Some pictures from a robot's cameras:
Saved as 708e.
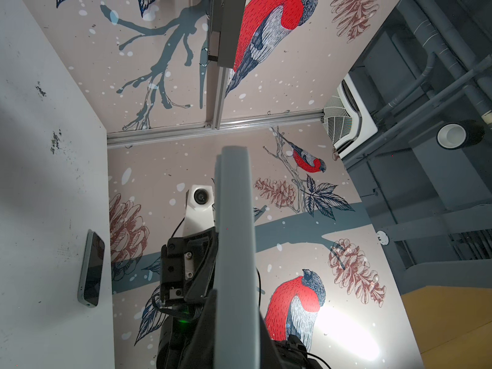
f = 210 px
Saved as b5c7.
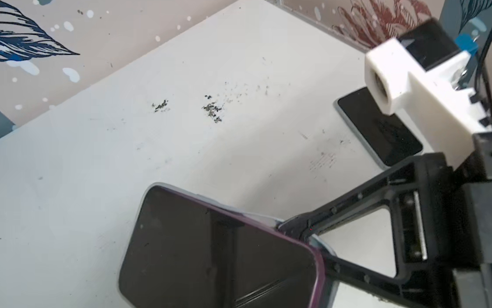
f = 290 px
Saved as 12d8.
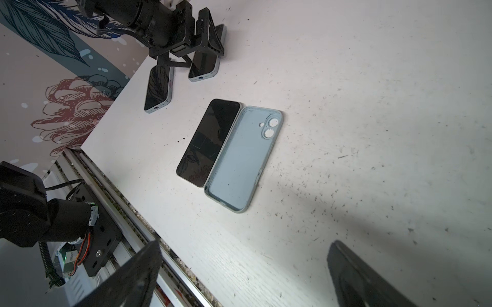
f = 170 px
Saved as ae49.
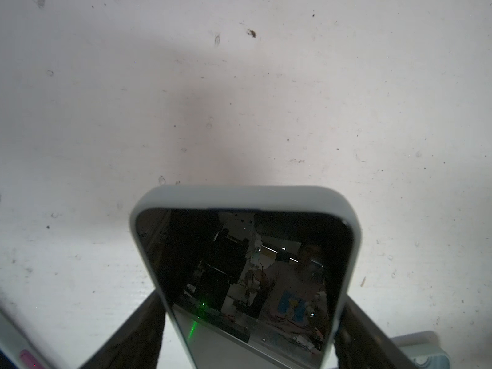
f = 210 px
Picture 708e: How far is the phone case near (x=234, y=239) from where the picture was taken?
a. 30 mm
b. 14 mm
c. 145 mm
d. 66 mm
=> d.
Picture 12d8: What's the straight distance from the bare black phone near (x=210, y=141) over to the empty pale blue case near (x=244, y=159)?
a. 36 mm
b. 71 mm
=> b.
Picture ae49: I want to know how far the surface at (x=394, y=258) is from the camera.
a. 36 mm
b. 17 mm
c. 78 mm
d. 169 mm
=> d.
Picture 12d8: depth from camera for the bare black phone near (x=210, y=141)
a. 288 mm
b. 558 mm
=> a.
